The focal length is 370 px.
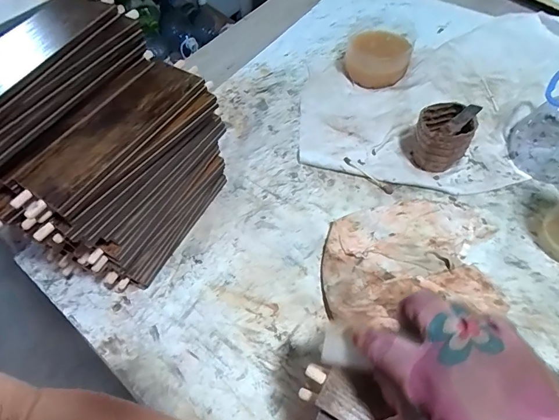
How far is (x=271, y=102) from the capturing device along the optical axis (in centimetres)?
61.3

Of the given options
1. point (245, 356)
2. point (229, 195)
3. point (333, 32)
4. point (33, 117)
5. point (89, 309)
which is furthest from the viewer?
point (333, 32)

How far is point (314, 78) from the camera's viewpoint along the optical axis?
639 millimetres

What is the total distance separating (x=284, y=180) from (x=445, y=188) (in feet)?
0.723

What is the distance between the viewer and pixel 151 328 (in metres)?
0.427

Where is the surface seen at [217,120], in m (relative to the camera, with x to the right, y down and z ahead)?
(-0.073, -0.104, 0.429)

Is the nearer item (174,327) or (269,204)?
(174,327)

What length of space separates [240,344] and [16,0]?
47.35 inches

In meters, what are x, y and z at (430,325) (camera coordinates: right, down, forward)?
(0.086, 0.066, 0.210)

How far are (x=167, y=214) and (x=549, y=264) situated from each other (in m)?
0.454

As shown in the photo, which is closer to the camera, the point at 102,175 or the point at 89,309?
the point at 102,175

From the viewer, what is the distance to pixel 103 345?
42.1cm

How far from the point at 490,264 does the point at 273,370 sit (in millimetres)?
283

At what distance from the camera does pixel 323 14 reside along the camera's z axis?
2.393 ft

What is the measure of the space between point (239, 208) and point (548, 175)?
41.4 centimetres

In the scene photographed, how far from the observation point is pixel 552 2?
2.109 ft

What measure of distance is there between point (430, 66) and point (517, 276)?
350mm

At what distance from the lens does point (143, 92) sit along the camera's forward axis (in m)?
0.368

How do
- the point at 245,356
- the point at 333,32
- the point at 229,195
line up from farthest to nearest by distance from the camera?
the point at 333,32, the point at 229,195, the point at 245,356

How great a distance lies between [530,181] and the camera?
1.603ft

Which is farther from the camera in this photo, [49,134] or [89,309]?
[89,309]

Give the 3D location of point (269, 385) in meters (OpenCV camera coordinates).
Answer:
(-0.011, 0.184, 0.385)

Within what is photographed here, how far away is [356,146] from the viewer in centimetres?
54.0
